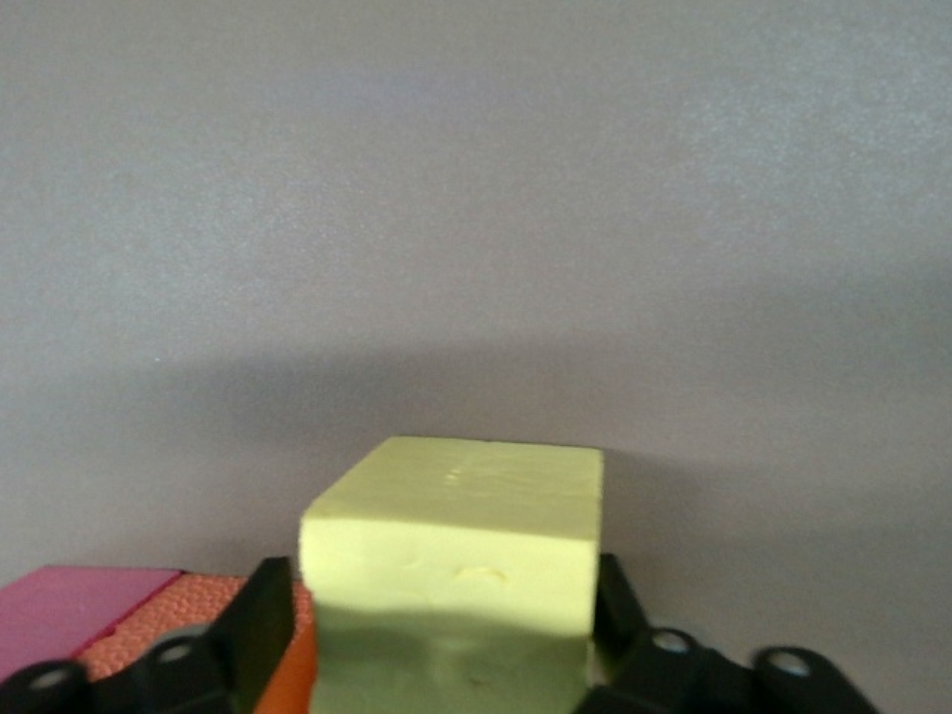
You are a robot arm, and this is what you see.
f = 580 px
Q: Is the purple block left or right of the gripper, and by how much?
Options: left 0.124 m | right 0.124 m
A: left 0.124 m
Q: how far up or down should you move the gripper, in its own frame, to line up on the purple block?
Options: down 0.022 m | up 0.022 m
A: down 0.022 m
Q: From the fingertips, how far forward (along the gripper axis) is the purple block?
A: 0.017 m
